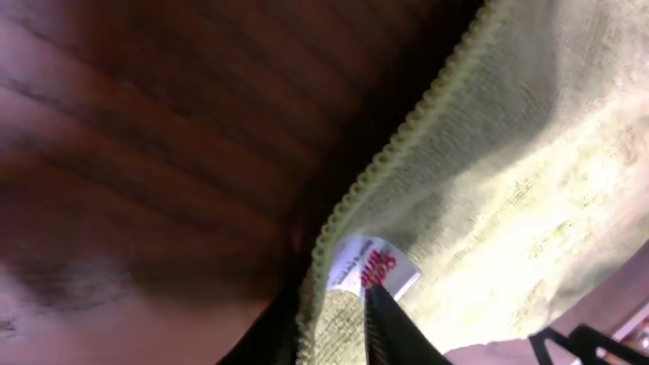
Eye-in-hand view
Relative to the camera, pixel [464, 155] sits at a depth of 0.091 m.
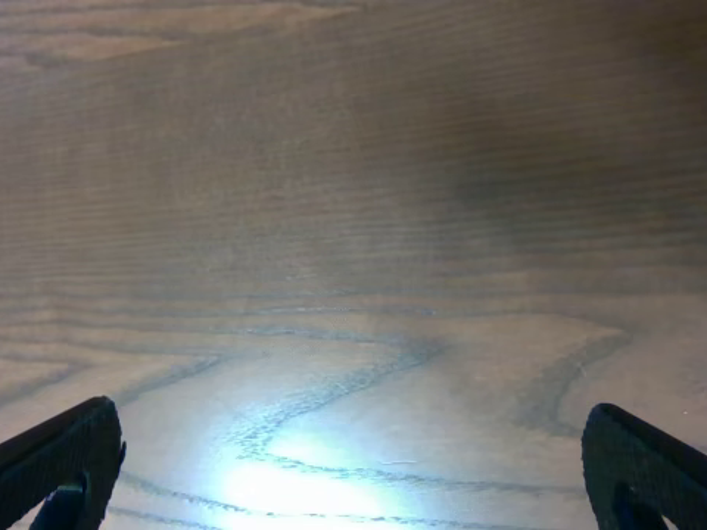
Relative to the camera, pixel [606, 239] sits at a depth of 0.222 m.
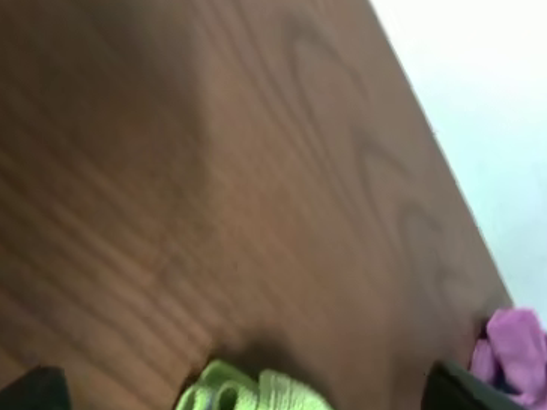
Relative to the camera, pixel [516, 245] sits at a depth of 0.659 m.
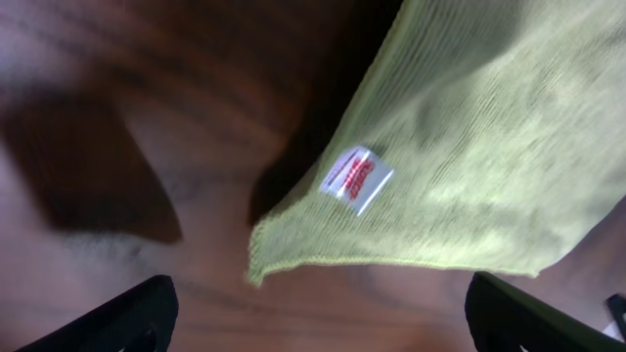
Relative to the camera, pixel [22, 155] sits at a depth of 0.076 m.
